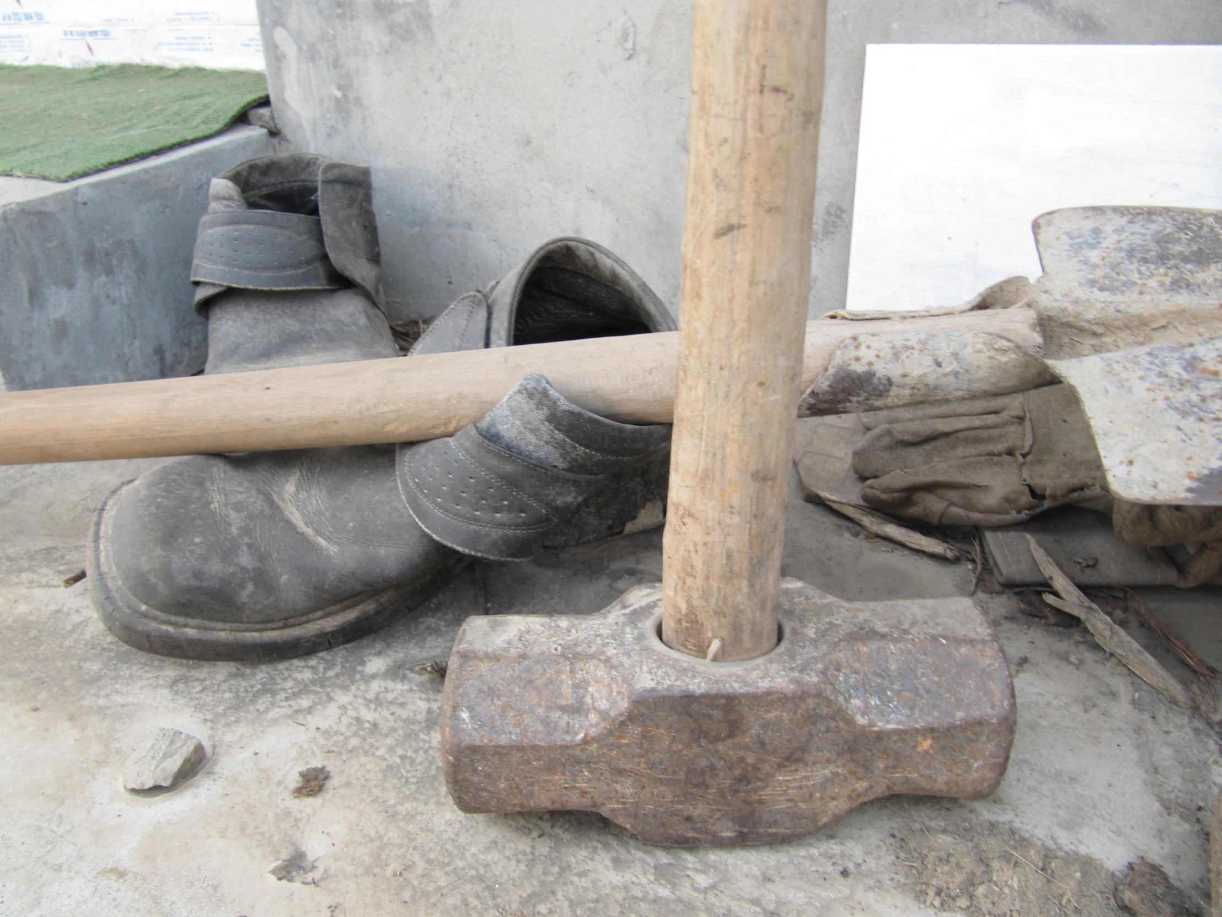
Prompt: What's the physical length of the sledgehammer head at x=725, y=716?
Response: I'd put the sledgehammer head at x=725, y=716 at 18.1 centimeters.

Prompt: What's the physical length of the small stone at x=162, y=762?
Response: I'd put the small stone at x=162, y=762 at 3.0 centimeters.

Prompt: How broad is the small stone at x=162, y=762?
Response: About 1.9 centimeters.

